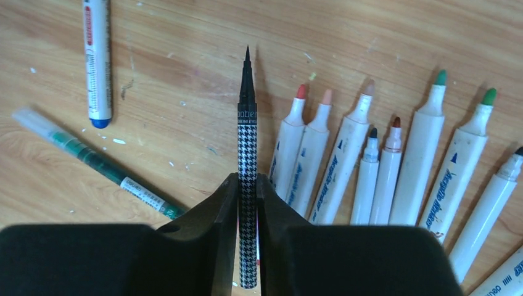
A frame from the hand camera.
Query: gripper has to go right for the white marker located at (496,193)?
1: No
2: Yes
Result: 2
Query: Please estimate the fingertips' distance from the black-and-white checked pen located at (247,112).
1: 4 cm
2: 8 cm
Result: 1
